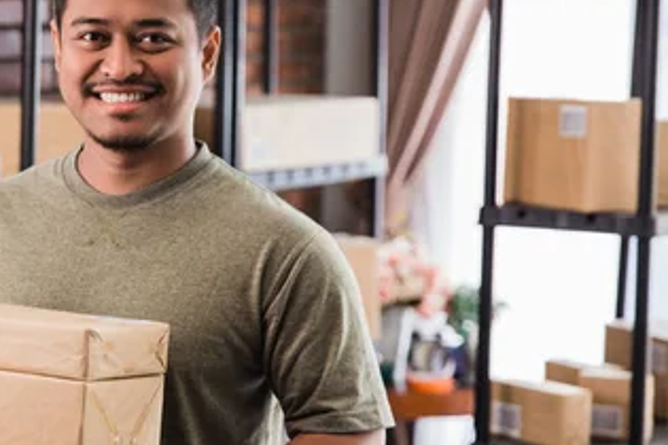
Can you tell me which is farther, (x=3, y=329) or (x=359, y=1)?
(x=359, y=1)

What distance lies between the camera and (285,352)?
1766 mm

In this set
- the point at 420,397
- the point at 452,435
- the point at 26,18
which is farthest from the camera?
the point at 452,435

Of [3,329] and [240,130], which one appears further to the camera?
[240,130]

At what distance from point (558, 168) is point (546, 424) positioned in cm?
52

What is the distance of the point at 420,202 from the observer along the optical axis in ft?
16.3

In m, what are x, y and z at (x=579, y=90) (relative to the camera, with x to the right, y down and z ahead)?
(0.65, -0.35, 4.75)

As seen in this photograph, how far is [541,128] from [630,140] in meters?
0.18

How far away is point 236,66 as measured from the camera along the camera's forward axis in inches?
142

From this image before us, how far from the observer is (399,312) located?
169 inches

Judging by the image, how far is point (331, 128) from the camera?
4.02 m

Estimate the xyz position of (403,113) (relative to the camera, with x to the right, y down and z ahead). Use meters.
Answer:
(0.19, -0.30, 4.89)

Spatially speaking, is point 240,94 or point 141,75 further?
point 240,94

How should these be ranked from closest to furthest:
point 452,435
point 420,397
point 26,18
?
point 26,18
point 420,397
point 452,435

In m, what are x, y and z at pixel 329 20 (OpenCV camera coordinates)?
(-0.01, -0.60, 5.19)

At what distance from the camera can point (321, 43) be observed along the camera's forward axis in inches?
204

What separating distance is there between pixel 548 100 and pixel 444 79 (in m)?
1.30

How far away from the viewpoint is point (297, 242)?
178cm

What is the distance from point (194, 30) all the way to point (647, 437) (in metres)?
2.10

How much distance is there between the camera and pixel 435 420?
492 cm

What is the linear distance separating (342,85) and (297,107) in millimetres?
1314

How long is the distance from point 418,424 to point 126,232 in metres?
3.20

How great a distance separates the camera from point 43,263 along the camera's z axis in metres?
1.81
